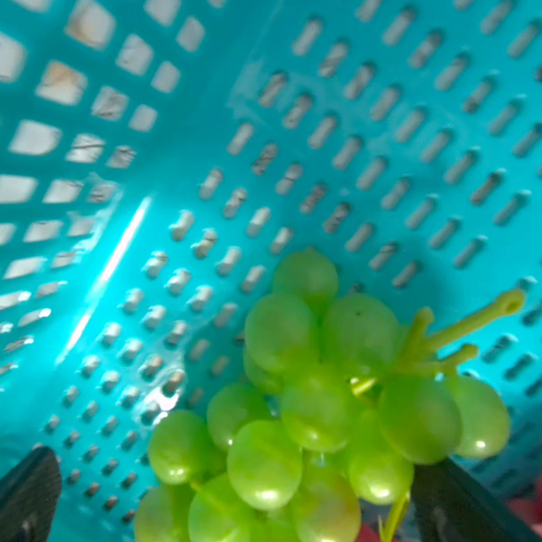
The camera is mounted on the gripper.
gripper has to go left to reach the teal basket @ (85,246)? yep
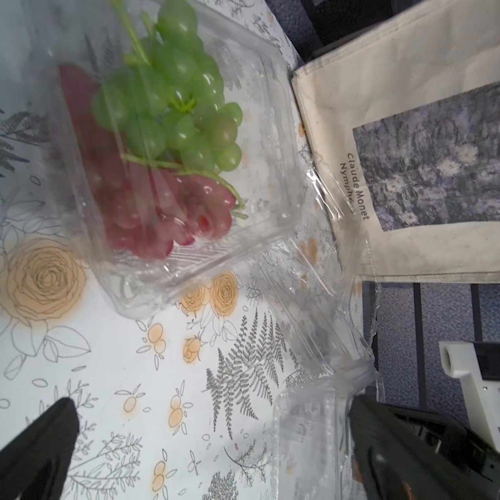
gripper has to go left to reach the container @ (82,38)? yep
